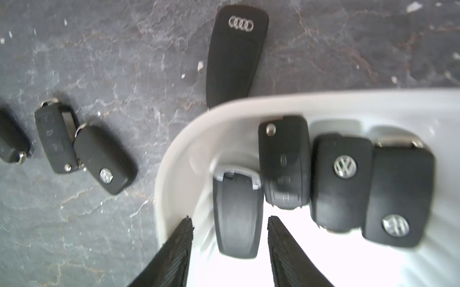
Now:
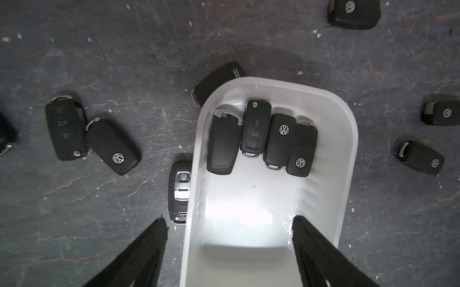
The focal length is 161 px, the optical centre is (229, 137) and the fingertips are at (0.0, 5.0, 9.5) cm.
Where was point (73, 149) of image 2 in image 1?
[64, 162]
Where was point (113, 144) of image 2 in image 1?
[99, 158]
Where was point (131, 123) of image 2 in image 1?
[122, 129]
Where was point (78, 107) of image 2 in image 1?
[66, 112]
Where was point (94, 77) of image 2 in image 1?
[77, 72]
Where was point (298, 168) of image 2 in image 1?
[391, 238]
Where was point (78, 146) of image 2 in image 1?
[67, 159]
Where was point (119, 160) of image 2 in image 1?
[106, 179]
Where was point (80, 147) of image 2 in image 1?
[70, 160]
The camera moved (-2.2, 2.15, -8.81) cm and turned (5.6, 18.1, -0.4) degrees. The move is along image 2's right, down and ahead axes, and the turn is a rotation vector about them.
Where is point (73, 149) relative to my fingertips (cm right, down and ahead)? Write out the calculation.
Match in image 1: (64, 162)
Lens distortion: small
With the camera's turn undone = (64, 162) rotated by (-5.6, -18.1, 0.4) degrees = (-108, 197)
Parallax in x = -108 - 73 = -181 px
Pixels from centre = -108 - 229 = -337 px
Depth = (focal length * move right - pixels from centre * move ahead) / parallax = (161 * (-2.2) - (-337) * (-8.81)) / (-181) = (-354.2 - 2968.97) / (-181) = -3323.17 / (-181) = 18.4 cm
Right of the camera = (x - centre x) * depth / focal length = (73 - 229) * 18.4 / 161 = -17.8 cm
Down from the camera = (y - centre y) * depth / focal length = (149 - 137) * 18.4 / 161 = 1.4 cm
Offset = (right, down, depth) - fingertips = (-17.8, 1.4, 18.4) - (0.0, 5.0, 9.5) = (-17.8, -3.6, 8.9) cm
Is that point where the fingertips would close? no
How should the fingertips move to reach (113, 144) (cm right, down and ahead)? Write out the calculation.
Match in image 1: (99, 158)
Lens distortion: small
With the camera's turn undone = (99, 158) rotated by (-5.6, -18.1, 0.4) degrees = (-25, 186)
Parallax in x = -25 - 113 = -138 px
Pixels from centre = -25 - 229 = -254 px
Depth = (focal length * move right - pixels from centre * move ahead) / parallax = (161 * (-2.2) - (-254) * (-8.81)) / (-138) = (-354.2 - 2237.74) / (-138) = -2591.94 / (-138) = 18.8 cm
Right of the camera = (x - centre x) * depth / focal length = (113 - 229) * 18.8 / 161 = -13.5 cm
Down from the camera = (y - centre y) * depth / focal length = (144 - 137) * 18.8 / 161 = 0.8 cm
Offset = (right, down, depth) - fingertips = (-13.5, 0.8, 18.8) - (0.0, 5.0, 9.5) = (-13.5, -4.2, 9.3) cm
Is that point where the fingertips would close? no
